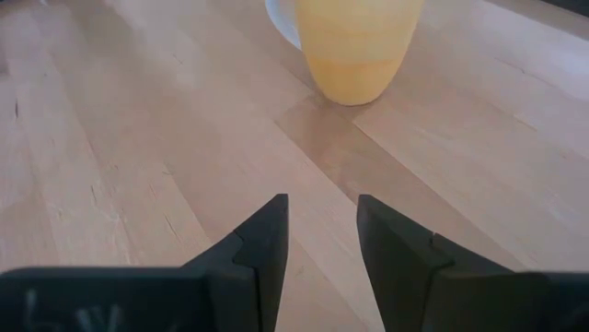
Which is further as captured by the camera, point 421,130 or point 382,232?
point 421,130

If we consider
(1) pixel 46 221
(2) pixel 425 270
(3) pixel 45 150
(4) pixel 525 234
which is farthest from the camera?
(3) pixel 45 150

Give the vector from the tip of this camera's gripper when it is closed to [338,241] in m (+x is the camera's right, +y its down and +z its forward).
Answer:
(0.017, 0.030, 0.085)

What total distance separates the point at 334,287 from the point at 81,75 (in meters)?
0.342

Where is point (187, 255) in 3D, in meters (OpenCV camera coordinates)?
(-0.072, 0.060, 0.200)

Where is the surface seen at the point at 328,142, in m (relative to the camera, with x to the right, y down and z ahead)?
(0.026, -0.019, 0.237)

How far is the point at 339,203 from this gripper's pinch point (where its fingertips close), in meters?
0.101

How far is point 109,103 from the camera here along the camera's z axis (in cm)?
29.4

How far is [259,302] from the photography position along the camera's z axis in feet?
0.213

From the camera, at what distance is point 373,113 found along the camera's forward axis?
247 millimetres

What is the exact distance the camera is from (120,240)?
0.696ft

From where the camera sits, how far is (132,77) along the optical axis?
12.28 inches

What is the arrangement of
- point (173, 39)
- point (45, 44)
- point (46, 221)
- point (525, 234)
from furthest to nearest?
point (45, 44)
point (173, 39)
point (46, 221)
point (525, 234)

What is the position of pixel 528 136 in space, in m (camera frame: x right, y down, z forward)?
(0.171, -0.022, 0.218)

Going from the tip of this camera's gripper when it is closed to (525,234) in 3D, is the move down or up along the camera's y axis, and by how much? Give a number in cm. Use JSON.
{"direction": "down", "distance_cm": 2.3}

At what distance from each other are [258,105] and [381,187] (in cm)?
12.9

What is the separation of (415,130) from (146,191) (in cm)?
21.4

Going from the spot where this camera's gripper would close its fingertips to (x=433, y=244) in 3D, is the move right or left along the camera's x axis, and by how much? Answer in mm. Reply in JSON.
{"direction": "right", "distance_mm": 21}

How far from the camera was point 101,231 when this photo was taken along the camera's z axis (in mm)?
218

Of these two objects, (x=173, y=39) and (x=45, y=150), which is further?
(x=173, y=39)

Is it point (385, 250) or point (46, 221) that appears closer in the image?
point (385, 250)

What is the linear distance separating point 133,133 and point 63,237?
0.324 ft

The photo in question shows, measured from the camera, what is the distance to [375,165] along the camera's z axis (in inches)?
8.68

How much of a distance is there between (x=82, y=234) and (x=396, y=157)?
0.781 ft

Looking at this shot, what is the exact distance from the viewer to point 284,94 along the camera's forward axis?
0.889 ft

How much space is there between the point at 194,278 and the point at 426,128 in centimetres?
23.1

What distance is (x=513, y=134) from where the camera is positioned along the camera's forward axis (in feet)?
0.725
